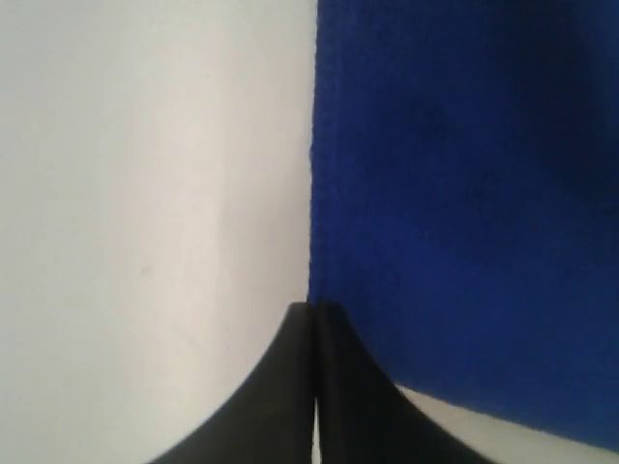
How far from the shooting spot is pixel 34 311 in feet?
0.56

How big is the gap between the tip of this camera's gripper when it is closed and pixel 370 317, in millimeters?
39

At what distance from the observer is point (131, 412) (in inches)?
6.84

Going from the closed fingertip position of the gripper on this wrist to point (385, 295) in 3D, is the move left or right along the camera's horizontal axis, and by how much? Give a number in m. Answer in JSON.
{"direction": "right", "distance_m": 0.023}

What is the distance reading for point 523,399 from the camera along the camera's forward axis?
0.511ft

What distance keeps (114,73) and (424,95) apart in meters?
0.10

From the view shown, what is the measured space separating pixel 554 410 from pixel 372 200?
9.1 centimetres

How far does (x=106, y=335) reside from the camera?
169mm

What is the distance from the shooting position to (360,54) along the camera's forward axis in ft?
0.47

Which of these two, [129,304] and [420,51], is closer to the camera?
[420,51]

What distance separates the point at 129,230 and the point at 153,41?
62 millimetres

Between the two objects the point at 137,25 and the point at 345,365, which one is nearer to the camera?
the point at 345,365

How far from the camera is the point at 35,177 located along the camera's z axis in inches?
6.30

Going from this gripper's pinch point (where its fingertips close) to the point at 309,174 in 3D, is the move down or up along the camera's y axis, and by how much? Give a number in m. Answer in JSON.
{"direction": "up", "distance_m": 0.043}

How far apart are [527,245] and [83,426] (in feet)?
0.55

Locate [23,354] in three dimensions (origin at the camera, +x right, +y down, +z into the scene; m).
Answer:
(-0.102, 0.052, 0.173)

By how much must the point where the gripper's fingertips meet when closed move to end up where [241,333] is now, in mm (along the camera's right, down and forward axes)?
(-25, 11, 45)

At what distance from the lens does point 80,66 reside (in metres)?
0.15

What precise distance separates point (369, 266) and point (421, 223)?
0.02m

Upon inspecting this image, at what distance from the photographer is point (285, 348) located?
0.301 ft

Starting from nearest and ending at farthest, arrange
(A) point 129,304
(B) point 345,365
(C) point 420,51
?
(B) point 345,365
(C) point 420,51
(A) point 129,304

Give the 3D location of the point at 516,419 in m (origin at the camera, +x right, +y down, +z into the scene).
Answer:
(0.069, 0.068, 0.158)

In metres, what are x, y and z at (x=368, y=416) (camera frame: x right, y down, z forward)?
(0.009, 0.030, 0.071)

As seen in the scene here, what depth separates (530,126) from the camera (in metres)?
0.14

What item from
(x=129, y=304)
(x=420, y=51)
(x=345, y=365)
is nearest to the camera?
(x=345, y=365)

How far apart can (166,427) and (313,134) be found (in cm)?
11.8
